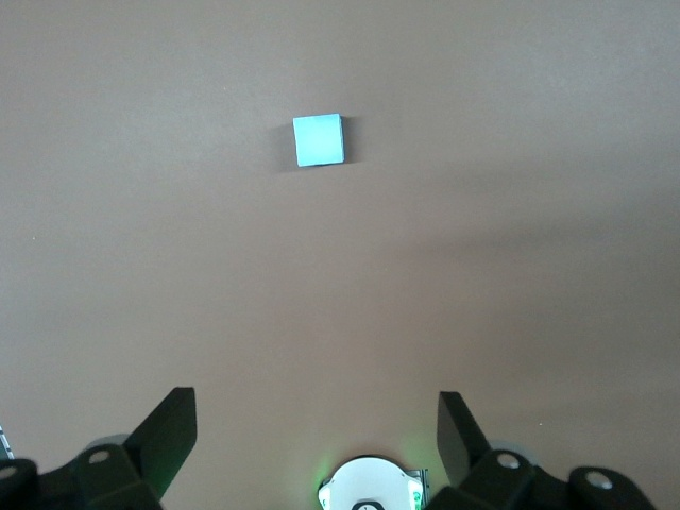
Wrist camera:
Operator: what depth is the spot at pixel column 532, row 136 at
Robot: The distance between the lens and the spot at pixel column 532, row 136 is 0.572 m.
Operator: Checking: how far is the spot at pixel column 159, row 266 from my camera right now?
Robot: The distance between the lens and the spot at pixel column 159, row 266 is 0.640 m.
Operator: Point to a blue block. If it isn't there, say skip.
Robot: column 319, row 140
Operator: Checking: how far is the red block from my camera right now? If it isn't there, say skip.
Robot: skip
